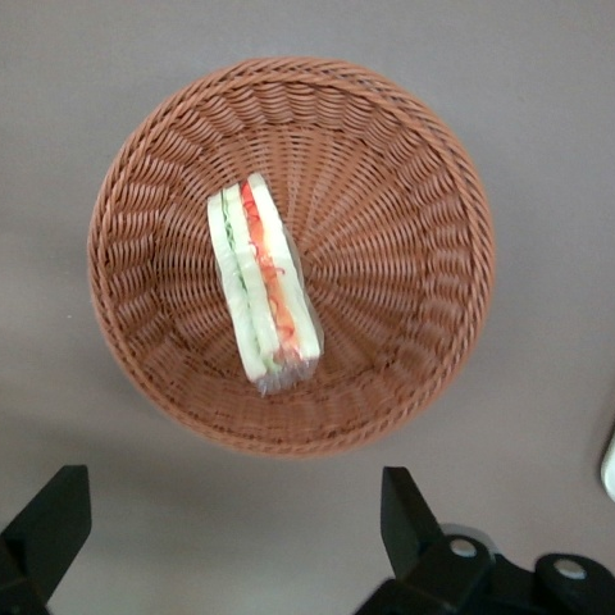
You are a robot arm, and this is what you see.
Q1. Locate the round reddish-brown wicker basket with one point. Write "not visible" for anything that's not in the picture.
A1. column 401, row 205

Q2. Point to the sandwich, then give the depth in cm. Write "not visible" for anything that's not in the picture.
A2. column 260, row 288, 32 centimeters

